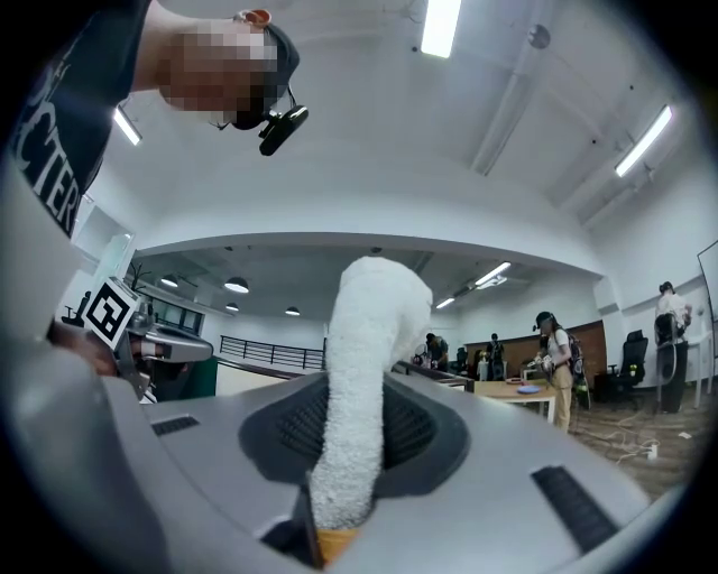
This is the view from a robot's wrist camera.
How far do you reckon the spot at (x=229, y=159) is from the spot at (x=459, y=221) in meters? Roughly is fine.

3.4 metres

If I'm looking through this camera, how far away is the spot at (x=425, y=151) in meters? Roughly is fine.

1.9 metres

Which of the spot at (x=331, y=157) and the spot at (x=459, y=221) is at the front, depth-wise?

the spot at (x=459, y=221)

